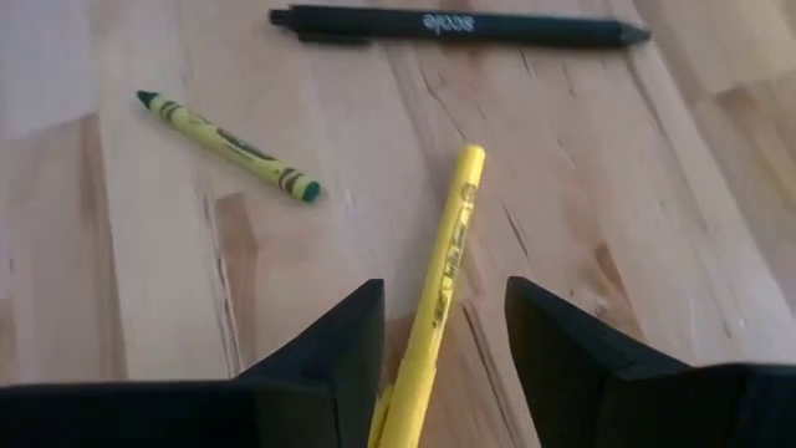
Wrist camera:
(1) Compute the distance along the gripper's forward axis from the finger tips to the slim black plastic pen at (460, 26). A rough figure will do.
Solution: 7 cm
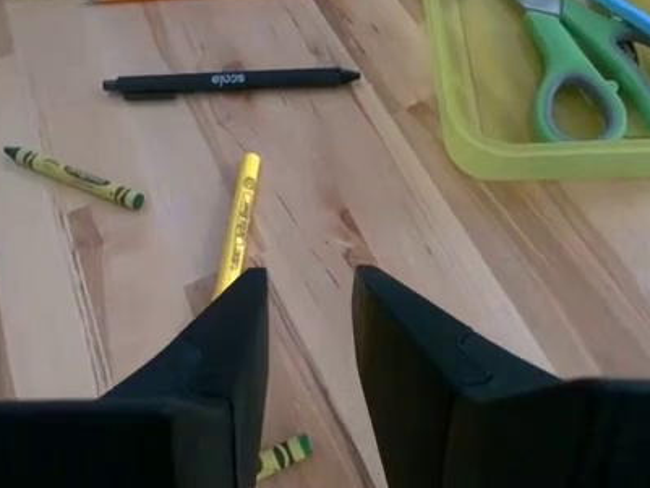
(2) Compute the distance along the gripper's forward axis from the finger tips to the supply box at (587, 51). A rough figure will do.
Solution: 18 cm
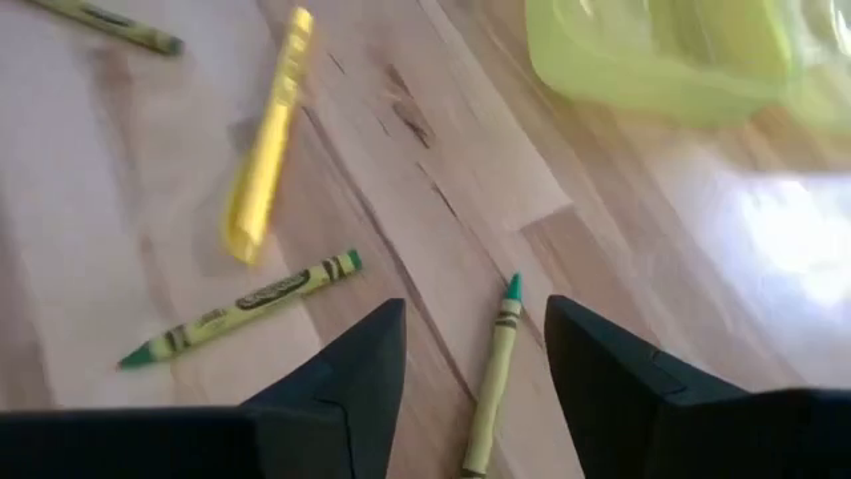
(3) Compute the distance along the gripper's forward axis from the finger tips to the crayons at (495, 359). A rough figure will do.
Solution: 5 cm
